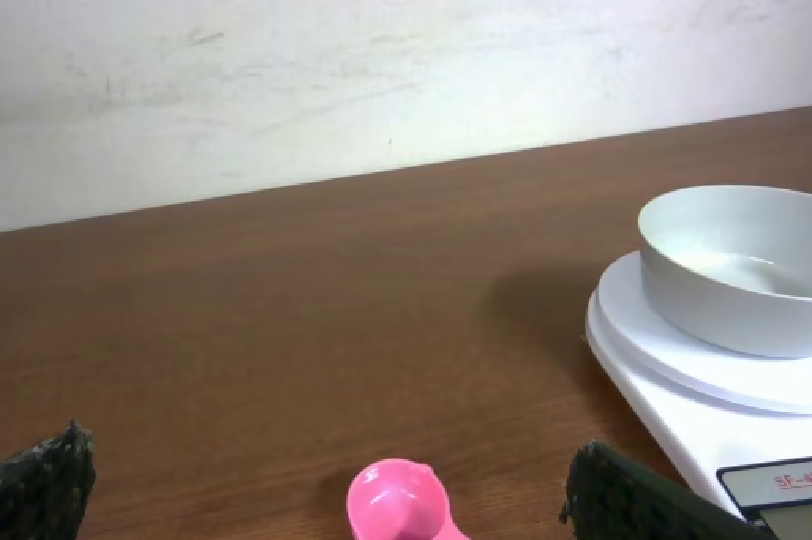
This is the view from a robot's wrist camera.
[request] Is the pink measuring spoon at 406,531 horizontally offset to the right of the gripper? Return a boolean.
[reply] True
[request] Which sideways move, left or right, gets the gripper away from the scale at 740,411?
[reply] Left.
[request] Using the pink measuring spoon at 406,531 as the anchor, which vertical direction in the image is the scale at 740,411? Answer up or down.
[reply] Up.
